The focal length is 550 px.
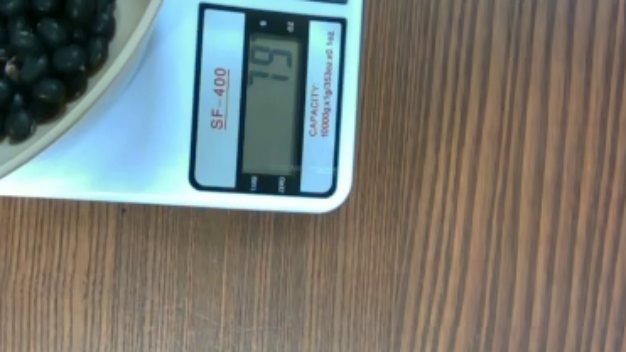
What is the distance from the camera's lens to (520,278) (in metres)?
0.24

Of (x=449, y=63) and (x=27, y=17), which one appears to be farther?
(x=449, y=63)

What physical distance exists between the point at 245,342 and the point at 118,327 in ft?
0.17

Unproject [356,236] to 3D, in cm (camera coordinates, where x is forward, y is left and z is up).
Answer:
(22.7, -1.7, -2.5)

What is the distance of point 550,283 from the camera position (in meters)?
0.24

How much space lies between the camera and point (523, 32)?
9.47 inches

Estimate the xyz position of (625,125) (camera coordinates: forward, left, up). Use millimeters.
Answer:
(248, -127, 20)

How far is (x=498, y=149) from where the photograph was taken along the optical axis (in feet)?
0.78

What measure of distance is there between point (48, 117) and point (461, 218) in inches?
6.46

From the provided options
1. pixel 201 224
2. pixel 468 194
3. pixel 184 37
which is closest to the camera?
pixel 184 37

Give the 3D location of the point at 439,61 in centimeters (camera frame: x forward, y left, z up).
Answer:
(23.4, -5.0, 4.6)

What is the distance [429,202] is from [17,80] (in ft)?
0.53

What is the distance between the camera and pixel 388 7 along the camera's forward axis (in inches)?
9.07

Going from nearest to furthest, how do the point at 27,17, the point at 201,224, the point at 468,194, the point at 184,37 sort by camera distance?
the point at 27,17 < the point at 184,37 < the point at 201,224 < the point at 468,194

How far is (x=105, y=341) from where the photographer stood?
208 millimetres

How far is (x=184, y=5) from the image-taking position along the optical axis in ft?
0.64

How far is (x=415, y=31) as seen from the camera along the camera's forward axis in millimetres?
232

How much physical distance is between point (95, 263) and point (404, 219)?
0.414ft

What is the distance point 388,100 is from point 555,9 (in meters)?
0.08

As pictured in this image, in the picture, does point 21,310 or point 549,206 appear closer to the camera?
point 21,310

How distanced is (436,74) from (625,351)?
142 millimetres

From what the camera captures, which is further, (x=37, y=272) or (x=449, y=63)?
(x=449, y=63)

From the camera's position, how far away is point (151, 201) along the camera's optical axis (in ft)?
0.63
